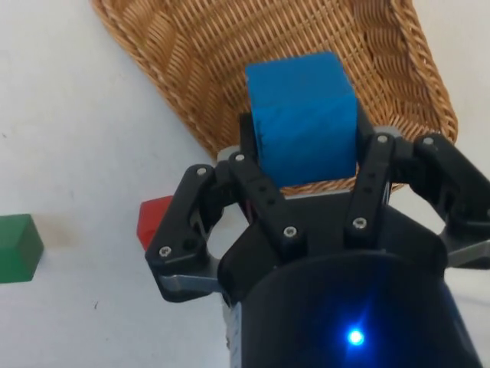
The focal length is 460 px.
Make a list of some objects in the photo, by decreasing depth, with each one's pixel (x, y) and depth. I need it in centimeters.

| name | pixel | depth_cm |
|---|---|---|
| red cube | [151, 211] | 47.8 |
| green cube | [21, 247] | 46.4 |
| brown wicker basket | [197, 54] | 39.2 |

